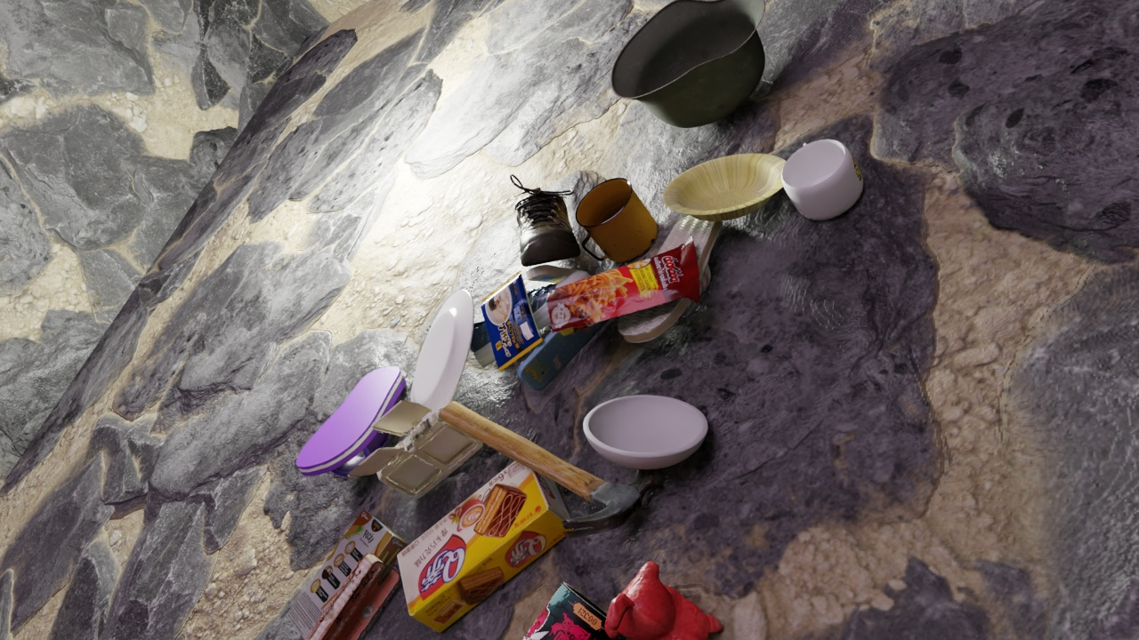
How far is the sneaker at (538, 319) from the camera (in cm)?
127.8
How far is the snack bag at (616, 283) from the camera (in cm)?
111.5
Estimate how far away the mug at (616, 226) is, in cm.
127.6
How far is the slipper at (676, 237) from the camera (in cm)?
115.9
